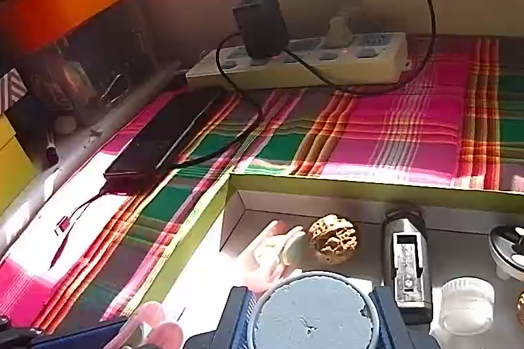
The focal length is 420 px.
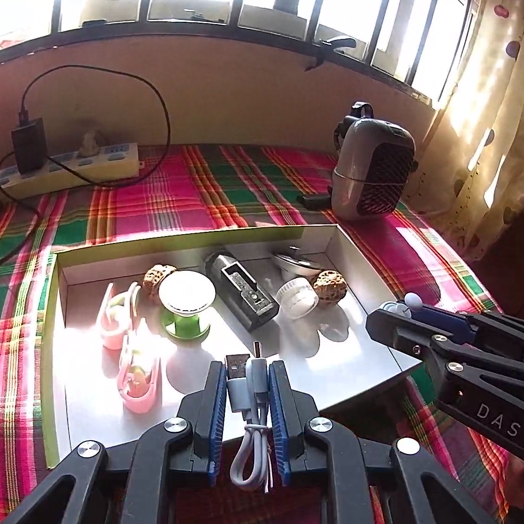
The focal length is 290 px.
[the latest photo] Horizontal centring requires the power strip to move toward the right.
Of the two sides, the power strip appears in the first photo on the right.
